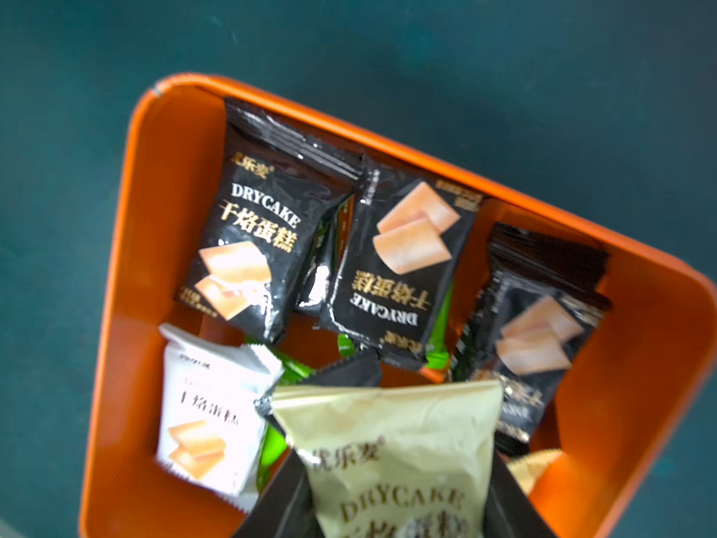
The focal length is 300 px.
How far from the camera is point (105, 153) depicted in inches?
6.35

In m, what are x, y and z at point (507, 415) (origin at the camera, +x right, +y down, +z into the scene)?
(0.064, 0.059, 0.126)

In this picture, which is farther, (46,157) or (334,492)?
(46,157)

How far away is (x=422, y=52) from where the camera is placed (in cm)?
13.2

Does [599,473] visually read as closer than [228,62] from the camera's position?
Yes

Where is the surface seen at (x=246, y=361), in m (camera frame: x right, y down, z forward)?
(-0.047, 0.037, 0.134)

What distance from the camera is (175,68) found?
14.8 cm

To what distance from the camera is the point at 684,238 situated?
13.2cm

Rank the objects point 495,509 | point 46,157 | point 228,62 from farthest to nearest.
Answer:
1. point 46,157
2. point 228,62
3. point 495,509

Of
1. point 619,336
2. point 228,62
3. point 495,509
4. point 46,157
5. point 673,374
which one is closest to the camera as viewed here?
point 495,509

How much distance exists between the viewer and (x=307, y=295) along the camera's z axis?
0.128 meters

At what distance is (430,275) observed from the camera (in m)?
0.116

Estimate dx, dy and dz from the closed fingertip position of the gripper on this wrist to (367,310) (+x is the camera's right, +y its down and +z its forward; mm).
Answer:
(-8, -34, 27)

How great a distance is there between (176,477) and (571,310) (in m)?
0.196

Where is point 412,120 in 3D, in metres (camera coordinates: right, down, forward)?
(0.025, -0.064, 0.138)

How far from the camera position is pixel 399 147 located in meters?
0.093

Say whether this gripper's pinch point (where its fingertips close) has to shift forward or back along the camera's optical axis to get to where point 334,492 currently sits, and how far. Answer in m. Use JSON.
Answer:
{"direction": "back", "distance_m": 0.029}

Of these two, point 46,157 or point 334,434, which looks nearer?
point 334,434

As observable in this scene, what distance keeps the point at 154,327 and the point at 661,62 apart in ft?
0.783

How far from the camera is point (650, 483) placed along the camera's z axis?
0.157 metres

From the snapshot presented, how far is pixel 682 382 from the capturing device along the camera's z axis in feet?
0.304

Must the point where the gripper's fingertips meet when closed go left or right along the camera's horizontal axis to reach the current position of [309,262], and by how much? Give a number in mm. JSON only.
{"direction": "left", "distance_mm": 31}

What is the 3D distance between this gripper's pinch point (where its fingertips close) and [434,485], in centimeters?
3.2

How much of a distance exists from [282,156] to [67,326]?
0.567ft

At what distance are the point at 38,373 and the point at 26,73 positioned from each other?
155 mm

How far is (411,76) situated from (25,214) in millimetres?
213

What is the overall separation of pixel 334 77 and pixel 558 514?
0.208m
